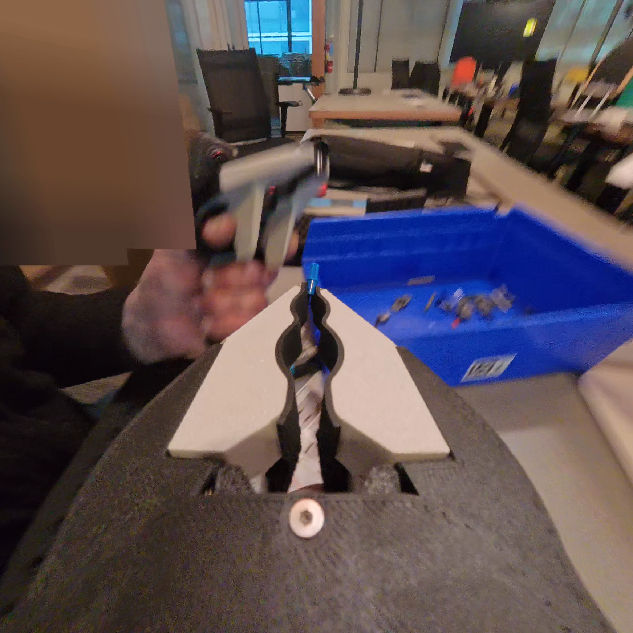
(1) what is distance of pixel (122, 327) to the camera
Answer in a sentence.
Solution: It's roughly 0.25 m from the lens.
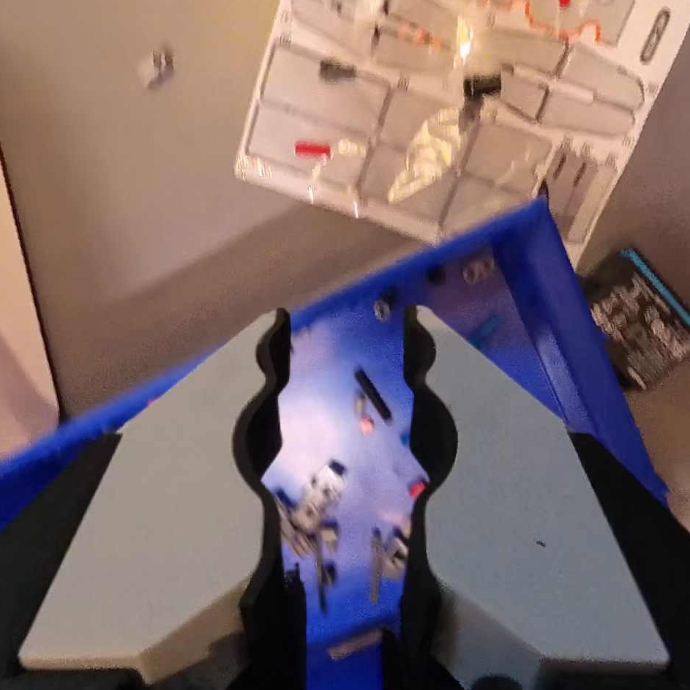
(2) what is distance of pixel (413, 345) to the camera
Answer in a sentence.
Solution: It's roughly 0.12 m from the lens.
